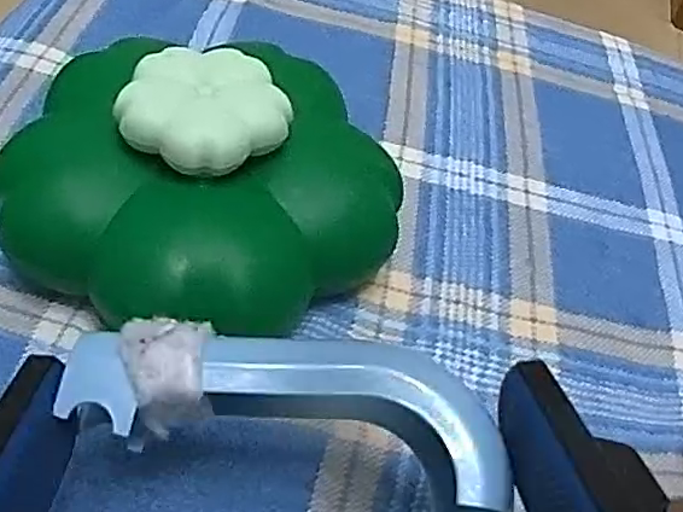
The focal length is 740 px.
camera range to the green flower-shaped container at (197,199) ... 15.1 cm
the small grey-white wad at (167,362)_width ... 1.1 cm
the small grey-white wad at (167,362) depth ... 10.7 cm
